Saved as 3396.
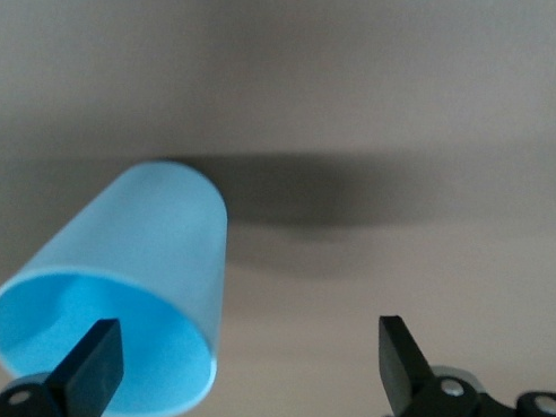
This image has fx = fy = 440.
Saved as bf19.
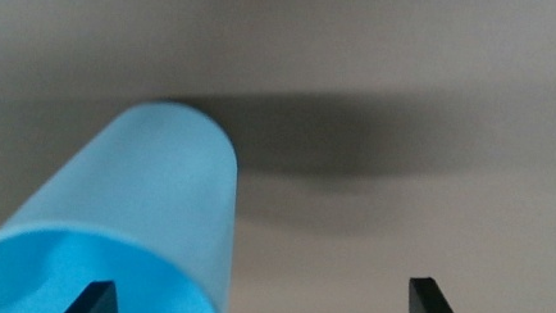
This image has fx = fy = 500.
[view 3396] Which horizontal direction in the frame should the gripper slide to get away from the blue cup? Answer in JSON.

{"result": "right"}

